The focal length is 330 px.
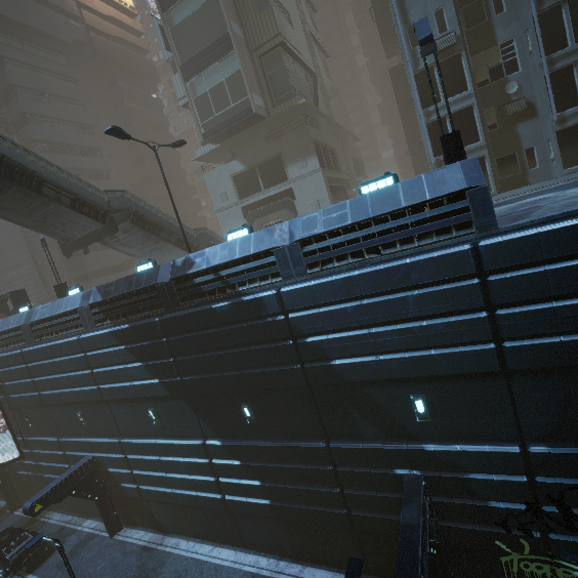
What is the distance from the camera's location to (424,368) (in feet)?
33.1

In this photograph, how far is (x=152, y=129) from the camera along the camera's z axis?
51.6 m

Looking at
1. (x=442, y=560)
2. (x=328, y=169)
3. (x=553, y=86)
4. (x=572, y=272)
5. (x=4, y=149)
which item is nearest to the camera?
(x=572, y=272)

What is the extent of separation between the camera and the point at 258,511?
1458cm

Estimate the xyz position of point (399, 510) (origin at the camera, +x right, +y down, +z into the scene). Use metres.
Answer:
(3.78, 7.67, 11.77)

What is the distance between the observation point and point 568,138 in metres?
18.3

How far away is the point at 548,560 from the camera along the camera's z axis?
34.3 feet

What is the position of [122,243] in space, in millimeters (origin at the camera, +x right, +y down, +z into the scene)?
(-11707, -3220, 22375)

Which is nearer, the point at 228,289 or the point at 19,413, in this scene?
the point at 228,289

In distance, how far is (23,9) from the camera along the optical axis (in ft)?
115

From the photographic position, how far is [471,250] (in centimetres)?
880

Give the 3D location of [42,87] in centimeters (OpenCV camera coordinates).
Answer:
(-2875, -2348, 3629)

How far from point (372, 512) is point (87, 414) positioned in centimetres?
1579

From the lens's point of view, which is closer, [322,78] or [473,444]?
[473,444]

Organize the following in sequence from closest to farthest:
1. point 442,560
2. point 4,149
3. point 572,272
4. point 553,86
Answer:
point 572,272, point 442,560, point 4,149, point 553,86

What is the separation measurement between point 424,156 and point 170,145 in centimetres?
2864

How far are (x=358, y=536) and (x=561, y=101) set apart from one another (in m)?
23.5

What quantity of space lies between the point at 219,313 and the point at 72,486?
14.3m

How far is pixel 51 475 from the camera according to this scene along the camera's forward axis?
21.8 m

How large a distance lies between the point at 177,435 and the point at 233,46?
2883 centimetres

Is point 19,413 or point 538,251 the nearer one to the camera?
point 538,251

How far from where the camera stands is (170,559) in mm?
16605

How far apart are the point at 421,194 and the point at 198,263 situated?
28.0 feet
